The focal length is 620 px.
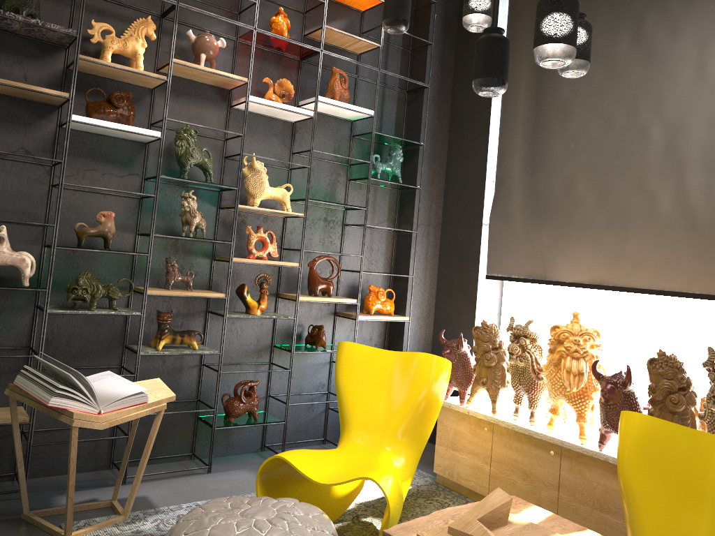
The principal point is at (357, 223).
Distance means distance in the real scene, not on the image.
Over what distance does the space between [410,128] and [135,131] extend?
224 centimetres

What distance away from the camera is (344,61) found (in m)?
4.61

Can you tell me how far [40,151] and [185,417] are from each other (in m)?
1.81

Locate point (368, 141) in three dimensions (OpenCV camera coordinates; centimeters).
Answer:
(8, -63, 474)

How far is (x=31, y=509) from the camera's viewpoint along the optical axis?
300cm

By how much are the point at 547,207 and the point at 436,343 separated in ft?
4.68

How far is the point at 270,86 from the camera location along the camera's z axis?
409cm

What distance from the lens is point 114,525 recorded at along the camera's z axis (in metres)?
2.89

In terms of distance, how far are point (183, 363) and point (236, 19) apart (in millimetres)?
2263

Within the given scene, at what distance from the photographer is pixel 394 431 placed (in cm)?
316

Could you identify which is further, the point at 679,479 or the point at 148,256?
the point at 148,256

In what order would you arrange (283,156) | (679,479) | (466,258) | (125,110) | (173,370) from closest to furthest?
(679,479) < (125,110) < (173,370) < (283,156) < (466,258)

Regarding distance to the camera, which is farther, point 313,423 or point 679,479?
point 313,423

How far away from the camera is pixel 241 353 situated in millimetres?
4116

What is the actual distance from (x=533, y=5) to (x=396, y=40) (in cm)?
107

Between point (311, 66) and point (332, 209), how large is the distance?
1038mm

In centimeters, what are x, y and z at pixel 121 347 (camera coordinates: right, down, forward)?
(-140, 73, 366)

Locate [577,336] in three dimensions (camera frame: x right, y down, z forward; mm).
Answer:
(1106, 568, 3111)

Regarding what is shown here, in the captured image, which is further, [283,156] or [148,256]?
[283,156]

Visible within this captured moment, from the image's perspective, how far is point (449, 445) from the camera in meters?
3.79

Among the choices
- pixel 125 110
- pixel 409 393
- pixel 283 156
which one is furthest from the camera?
pixel 283 156

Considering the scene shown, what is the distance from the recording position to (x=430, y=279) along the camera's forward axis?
16.0ft

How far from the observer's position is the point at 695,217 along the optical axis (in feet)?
11.0
